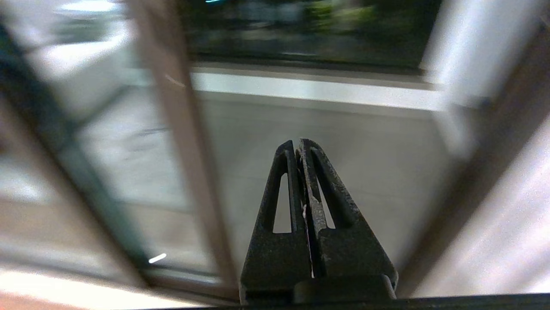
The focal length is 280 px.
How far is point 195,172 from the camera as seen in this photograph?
62.6 cm

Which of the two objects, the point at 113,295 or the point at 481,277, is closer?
the point at 481,277

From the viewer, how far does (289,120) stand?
2.05m

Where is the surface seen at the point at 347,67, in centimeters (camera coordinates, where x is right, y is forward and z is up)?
(51.7, 200.8, 64.4)

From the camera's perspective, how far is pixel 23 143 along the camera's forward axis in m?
0.53

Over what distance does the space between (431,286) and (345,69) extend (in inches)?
65.36

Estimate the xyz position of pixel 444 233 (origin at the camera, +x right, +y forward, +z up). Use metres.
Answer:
(0.344, 0.560, -0.158)

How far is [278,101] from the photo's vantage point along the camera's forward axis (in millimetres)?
2201

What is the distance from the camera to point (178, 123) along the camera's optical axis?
0.53m

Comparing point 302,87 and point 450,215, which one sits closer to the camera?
point 450,215

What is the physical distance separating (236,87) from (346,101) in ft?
2.79

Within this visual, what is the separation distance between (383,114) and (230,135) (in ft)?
3.57

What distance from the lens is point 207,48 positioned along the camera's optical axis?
202.4cm

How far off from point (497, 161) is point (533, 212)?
3.50 inches

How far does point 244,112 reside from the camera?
2.07 meters

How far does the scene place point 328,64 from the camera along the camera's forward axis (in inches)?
79.36

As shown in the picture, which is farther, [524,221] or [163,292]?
[163,292]

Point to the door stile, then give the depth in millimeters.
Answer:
[180, 142], 565 millimeters
